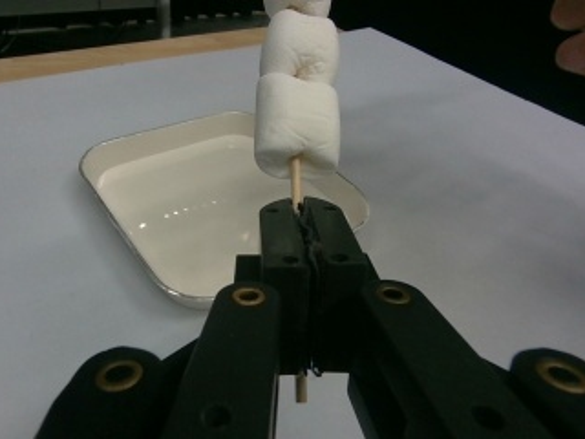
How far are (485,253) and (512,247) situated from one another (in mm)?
26

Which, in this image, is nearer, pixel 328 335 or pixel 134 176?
pixel 328 335

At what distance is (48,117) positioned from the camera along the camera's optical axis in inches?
11.84

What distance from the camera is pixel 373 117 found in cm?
40.3

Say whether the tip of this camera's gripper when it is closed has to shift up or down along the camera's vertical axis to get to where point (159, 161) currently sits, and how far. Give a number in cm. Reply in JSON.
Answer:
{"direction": "up", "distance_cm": 5.0}

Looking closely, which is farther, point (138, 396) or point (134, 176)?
point (134, 176)

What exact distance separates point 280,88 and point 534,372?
0.245ft

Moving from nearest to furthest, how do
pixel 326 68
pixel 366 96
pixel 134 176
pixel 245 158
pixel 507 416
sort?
pixel 507 416, pixel 326 68, pixel 134 176, pixel 245 158, pixel 366 96

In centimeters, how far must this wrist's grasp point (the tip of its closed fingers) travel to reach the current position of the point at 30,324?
14.9

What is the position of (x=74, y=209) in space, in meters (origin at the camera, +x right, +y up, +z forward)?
(-0.137, 0.006, 0.238)

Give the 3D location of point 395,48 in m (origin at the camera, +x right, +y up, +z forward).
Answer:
(0.144, 0.240, 0.569)

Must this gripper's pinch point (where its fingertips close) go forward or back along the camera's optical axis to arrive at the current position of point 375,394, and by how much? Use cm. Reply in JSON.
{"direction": "back", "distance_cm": 4.9}

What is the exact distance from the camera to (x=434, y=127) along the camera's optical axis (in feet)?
1.354

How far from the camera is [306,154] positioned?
0.314 ft

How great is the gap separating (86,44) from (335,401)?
84.24 inches

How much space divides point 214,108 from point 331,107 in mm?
281

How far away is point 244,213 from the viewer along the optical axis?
10.34 inches

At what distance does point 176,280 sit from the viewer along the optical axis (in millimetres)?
213

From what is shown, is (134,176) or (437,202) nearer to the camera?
(134,176)

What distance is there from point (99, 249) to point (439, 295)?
203mm

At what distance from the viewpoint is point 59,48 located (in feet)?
5.731

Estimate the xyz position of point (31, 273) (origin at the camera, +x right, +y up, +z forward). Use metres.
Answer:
(-0.139, -0.029, 0.200)

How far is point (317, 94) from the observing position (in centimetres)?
9.8

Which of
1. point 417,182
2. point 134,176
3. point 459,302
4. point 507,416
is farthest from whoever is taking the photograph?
point 417,182

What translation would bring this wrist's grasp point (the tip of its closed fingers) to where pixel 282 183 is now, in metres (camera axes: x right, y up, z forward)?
(-0.008, 0.034, 0.180)

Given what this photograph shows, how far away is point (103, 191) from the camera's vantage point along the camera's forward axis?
251 millimetres

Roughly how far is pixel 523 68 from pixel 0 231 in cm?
79.7
